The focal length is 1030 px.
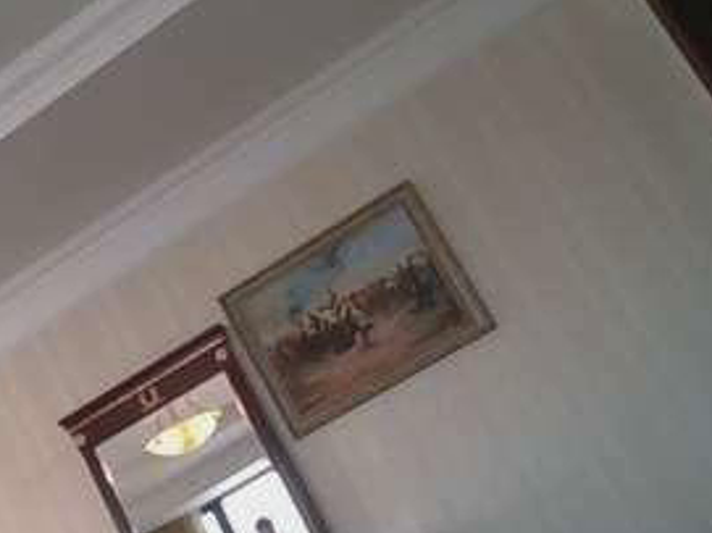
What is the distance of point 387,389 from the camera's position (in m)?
3.639

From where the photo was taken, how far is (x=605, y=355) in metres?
3.532

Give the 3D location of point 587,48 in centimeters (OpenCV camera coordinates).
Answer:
(74.4, -70.9, 371.7)

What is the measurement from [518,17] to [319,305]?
1.185 meters

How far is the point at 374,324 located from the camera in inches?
145.02

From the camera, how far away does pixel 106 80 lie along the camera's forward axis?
3082 mm

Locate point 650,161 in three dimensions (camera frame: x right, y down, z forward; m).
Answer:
(0.931, -0.325, 3.615)

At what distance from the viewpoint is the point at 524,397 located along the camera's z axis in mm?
3556

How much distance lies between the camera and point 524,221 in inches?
144.04

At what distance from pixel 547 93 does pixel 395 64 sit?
20.89 inches

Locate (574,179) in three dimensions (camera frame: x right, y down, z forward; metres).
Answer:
(0.703, -0.274, 3.650)

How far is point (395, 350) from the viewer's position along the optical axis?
365.5 cm

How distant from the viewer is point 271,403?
3704 millimetres

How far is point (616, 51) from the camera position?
3696 mm

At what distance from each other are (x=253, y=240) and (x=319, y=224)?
248mm

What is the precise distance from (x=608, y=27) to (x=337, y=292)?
1238 millimetres

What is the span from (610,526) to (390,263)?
1.138m

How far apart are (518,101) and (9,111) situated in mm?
1721

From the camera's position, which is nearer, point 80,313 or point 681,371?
point 681,371
